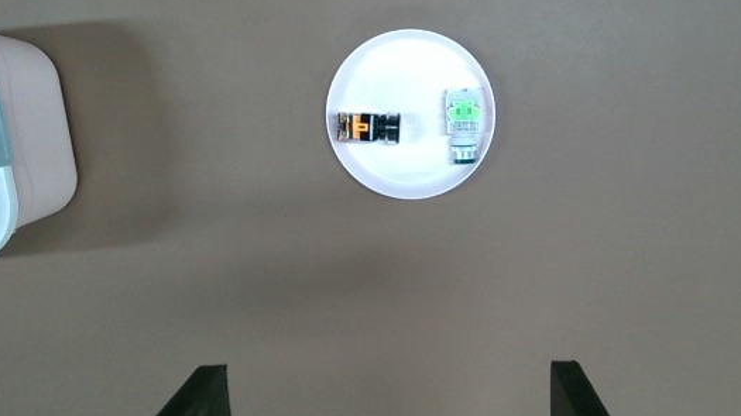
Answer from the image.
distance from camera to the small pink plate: 615 millimeters
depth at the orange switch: 578 millimeters
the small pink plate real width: 185 millimeters
